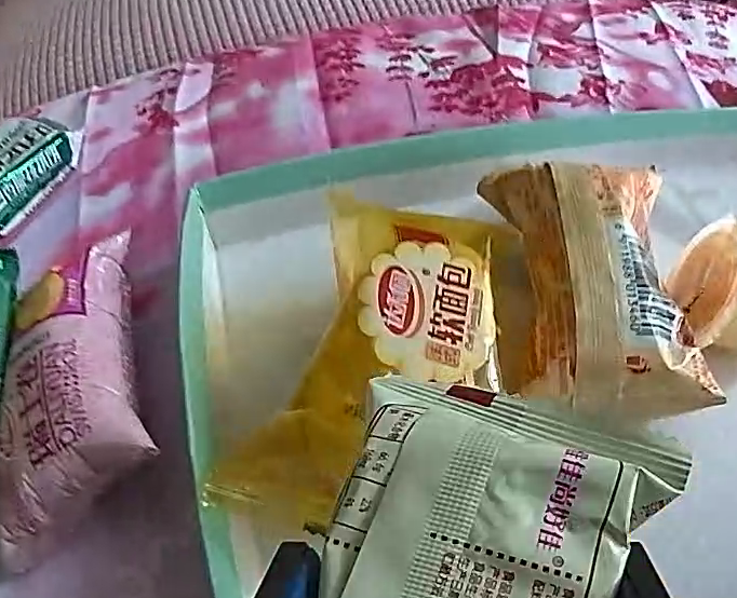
[request] What's the distance from my viewpoint to the point at (633,570), in inches? A rough figure will do. Just the number.
[reply] 4
[request] Judge whether the point at (31,35) lies more than 7.1 inches away from the camera.
[reply] yes
[request] Calculate the distance from the point at (219,241) to the point at (633,570). Give it in inches. A rough figure will do. Just the number.
[reply] 7
[request] Is the point at (431,541) further away from the camera than the point at (219,241)?
[reply] no
[request] Work out which of the point at (372,552) and the point at (722,553) is closer to the camera.
[reply] point at (372,552)
